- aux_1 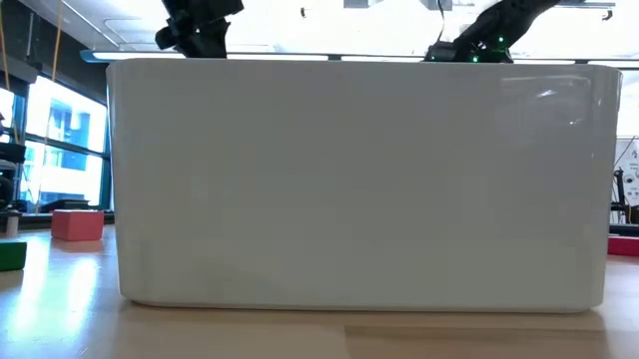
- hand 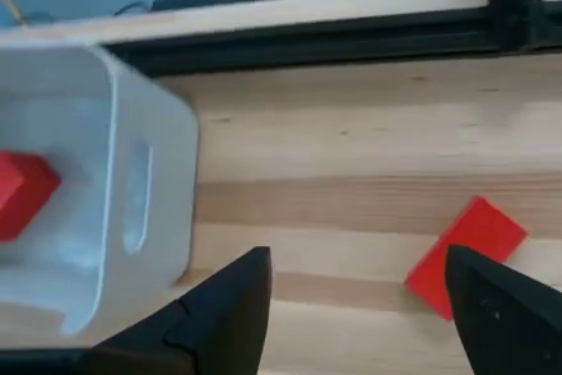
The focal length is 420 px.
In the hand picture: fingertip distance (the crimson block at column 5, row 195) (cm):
27.3
